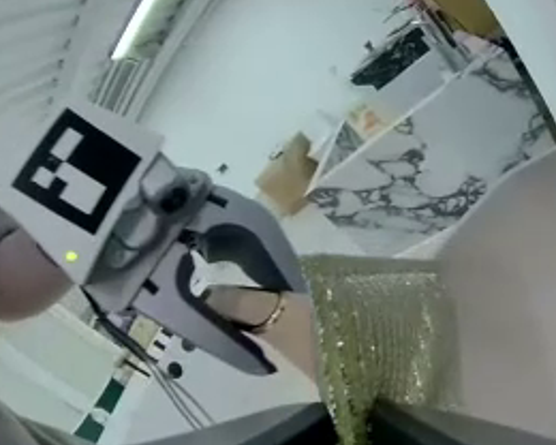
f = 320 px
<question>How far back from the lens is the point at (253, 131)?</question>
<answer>4.2 m</answer>
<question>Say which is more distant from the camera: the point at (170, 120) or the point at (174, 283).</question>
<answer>The point at (170, 120)</answer>
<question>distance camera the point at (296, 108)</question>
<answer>3.9 m</answer>
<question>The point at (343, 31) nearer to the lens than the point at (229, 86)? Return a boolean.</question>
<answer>True</answer>
